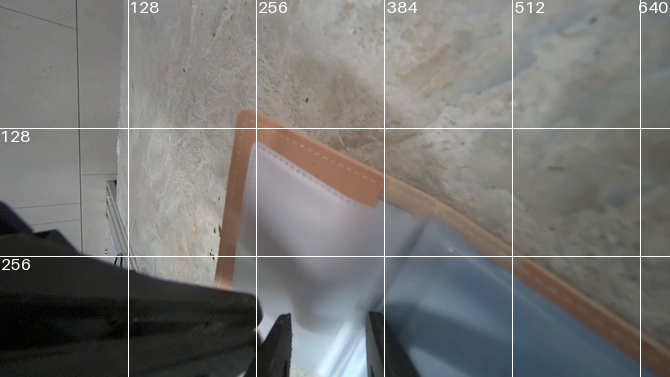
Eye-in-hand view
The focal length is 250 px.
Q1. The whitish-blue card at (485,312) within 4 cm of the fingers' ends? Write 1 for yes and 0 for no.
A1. 0

